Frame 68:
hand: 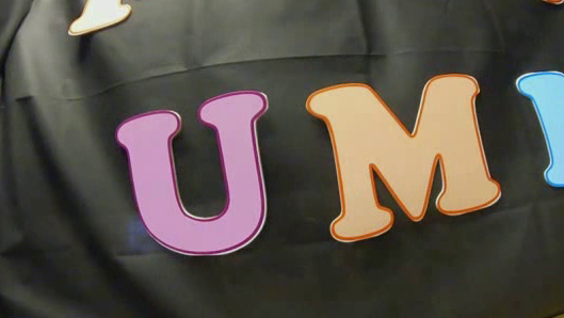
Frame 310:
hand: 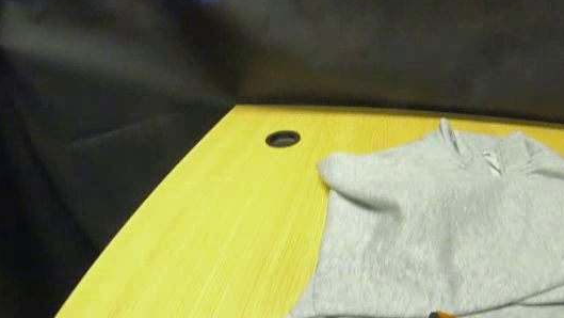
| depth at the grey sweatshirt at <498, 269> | 227 mm |
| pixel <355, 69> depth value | 516 mm |
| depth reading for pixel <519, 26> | 399 mm |
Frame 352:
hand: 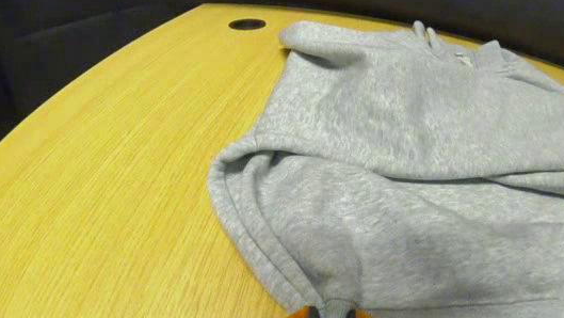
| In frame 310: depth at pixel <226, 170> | 459 mm |
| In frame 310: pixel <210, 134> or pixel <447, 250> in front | pixel <447, 250> |
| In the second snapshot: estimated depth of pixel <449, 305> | 211 mm |
